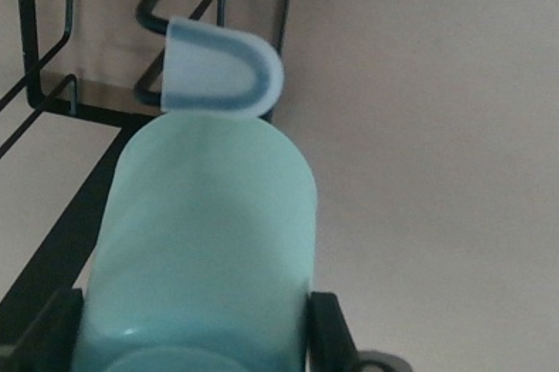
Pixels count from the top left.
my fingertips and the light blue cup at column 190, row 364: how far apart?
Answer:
4.4 cm
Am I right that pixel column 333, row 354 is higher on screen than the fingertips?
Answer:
no
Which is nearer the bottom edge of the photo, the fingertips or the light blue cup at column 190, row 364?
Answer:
the light blue cup at column 190, row 364
